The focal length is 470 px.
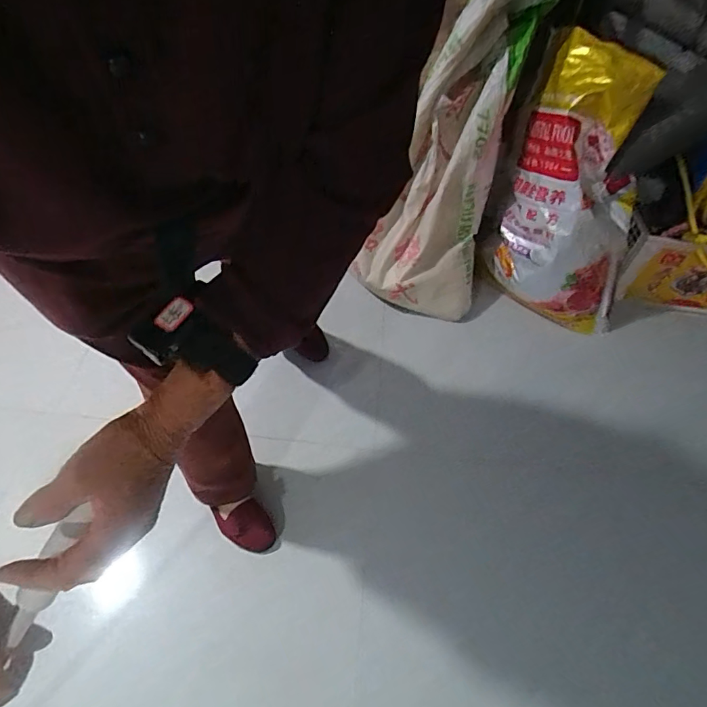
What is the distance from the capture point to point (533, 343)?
1340mm

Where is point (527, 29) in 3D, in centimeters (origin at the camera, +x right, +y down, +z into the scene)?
(40.2, -75.0, 107.7)

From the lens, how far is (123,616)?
92.4cm

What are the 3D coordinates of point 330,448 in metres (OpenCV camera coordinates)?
(-0.055, 0.226, 1.105)

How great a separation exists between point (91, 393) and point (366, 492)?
698 millimetres

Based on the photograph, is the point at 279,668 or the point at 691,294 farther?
the point at 691,294

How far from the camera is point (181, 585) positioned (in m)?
0.96

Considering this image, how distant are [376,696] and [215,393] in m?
0.82

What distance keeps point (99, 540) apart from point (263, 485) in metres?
0.77

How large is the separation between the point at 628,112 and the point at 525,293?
1.576 feet

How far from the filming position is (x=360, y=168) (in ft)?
1.00

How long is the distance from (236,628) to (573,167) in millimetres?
1234

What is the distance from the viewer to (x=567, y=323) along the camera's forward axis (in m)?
1.30

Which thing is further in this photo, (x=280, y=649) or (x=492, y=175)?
(x=492, y=175)

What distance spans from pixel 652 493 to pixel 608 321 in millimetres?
496

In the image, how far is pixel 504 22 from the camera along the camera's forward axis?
1.11 meters

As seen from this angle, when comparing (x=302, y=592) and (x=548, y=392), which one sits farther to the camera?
(x=548, y=392)

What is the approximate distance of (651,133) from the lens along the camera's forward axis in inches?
48.41

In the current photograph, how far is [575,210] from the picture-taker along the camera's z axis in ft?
3.79

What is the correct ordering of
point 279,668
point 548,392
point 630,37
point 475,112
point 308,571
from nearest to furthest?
point 279,668
point 308,571
point 475,112
point 548,392
point 630,37

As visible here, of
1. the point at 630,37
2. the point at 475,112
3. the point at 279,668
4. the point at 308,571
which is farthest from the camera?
the point at 630,37

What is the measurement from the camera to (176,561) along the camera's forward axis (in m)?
0.98

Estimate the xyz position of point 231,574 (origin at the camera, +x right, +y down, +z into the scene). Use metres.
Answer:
(-0.254, 0.463, 0.974)
